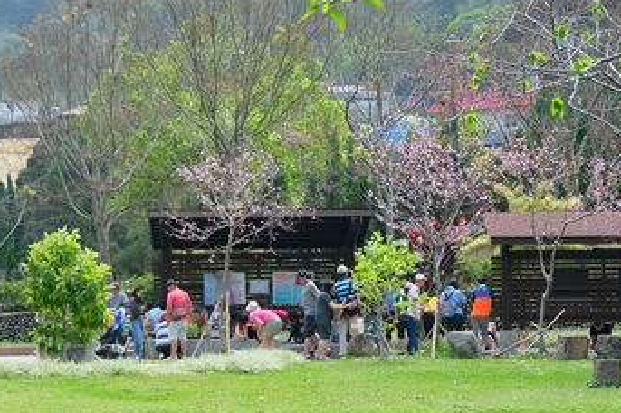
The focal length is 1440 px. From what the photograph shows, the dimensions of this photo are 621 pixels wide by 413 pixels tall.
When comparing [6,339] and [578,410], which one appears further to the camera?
[6,339]

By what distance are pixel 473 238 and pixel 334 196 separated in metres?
6.57

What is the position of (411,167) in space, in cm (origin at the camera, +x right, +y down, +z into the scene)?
(260, -100, 3690)

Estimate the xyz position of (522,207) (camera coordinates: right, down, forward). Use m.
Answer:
(5.44, 0.02, 37.00)

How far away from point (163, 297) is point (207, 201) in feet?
28.1

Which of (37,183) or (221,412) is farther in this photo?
(37,183)

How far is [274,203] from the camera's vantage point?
39.3 meters

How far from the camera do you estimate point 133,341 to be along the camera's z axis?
27021 mm

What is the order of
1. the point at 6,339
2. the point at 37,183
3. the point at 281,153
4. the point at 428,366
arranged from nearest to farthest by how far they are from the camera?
the point at 428,366
the point at 6,339
the point at 281,153
the point at 37,183

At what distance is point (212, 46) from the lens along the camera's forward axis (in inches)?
1645

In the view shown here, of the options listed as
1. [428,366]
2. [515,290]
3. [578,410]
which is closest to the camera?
[578,410]

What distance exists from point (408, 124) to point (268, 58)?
456 centimetres

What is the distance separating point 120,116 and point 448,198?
13.9 meters

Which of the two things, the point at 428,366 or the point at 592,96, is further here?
the point at 592,96

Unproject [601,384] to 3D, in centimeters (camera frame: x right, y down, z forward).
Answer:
(367, 225, 1813)

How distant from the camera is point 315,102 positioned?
44753 mm

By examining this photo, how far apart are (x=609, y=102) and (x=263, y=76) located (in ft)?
33.2

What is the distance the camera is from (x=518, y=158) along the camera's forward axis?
36106mm

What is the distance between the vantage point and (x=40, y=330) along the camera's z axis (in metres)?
22.5

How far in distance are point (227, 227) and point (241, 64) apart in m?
13.3

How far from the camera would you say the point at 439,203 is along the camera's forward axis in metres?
38.8

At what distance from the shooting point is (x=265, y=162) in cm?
4116

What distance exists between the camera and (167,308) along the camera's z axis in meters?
24.7
